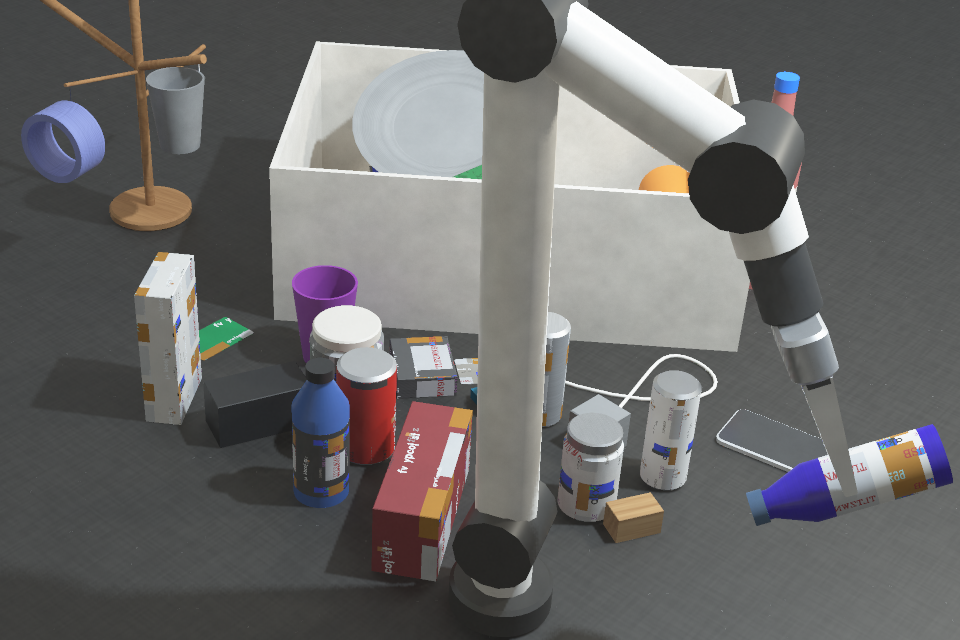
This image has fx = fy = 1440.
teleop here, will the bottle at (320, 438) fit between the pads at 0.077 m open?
Yep
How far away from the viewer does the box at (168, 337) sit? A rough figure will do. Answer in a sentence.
Measured from the camera, the box at (168, 337) is 1.6 m away.
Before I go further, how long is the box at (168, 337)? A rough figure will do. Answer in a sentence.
In real life, the box at (168, 337) is about 0.2 m long.
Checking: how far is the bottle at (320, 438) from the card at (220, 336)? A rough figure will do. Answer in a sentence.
The 3D distance between the bottle at (320, 438) and the card at (220, 336) comes to 0.4 m.
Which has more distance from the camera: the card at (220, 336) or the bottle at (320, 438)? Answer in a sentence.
Out of the bottle at (320, 438) and the card at (220, 336), the one further from the camera is the card.
